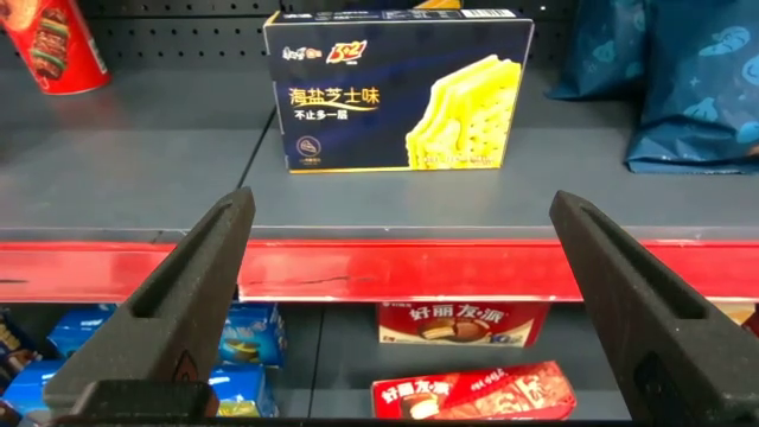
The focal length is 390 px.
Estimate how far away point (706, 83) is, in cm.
27.6
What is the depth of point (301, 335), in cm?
65.6
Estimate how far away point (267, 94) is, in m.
0.425
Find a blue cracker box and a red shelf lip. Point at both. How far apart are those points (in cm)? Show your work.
Blue cracker box: pixel (396, 78), depth ≈ 25.9 cm
Red shelf lip: pixel (297, 271), depth ≈ 25.4 cm
Gap across the image ≈ 14.4 cm
Depth gap = 25.9 − 25.4 = 0.5 cm
Total distance = √(gap across the image² + depth gap²) = √(14.4² + 0.5²) = 14.4 cm
